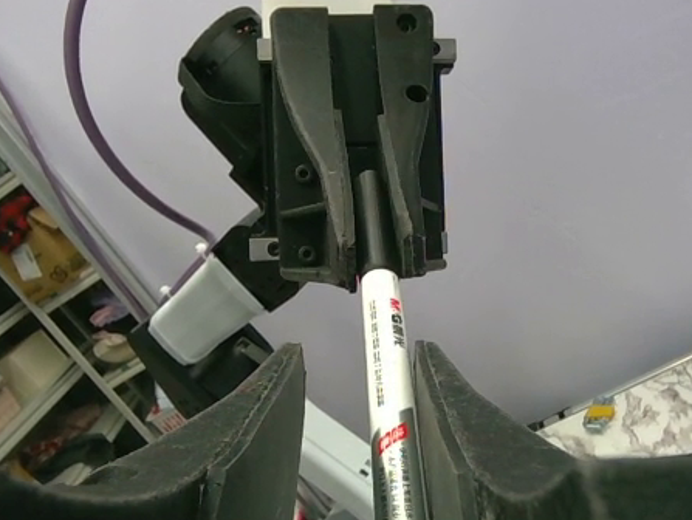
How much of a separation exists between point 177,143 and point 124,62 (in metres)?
0.101

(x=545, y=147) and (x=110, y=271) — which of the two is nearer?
(x=545, y=147)

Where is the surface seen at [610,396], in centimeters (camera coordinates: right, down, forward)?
(33.1, 17.1, 73.5)

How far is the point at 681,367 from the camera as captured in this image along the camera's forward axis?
0.704 metres

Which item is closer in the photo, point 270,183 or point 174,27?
point 270,183

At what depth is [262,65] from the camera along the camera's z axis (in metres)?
0.243

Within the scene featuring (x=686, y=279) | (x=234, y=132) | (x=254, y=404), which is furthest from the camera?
(x=686, y=279)

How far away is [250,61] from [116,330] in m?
2.189

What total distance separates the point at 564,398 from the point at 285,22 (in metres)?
0.712

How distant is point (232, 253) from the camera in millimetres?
384

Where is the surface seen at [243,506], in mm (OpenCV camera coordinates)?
(-14, 34, 82)

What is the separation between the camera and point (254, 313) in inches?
16.86

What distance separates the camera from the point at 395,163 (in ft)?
0.614

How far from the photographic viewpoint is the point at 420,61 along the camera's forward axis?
0.729 feet

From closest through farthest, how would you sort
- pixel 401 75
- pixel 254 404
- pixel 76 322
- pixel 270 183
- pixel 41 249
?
pixel 254 404
pixel 401 75
pixel 270 183
pixel 41 249
pixel 76 322

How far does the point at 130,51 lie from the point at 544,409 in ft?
2.225

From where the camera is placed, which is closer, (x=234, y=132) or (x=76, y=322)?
(x=234, y=132)

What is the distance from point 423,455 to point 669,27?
671mm

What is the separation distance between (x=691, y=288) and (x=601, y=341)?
0.416ft

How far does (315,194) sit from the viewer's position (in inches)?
8.85

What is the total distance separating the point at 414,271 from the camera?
166 millimetres

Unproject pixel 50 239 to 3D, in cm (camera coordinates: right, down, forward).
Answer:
(-98.5, -6.9, 208.5)

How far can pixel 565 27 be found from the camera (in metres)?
0.638
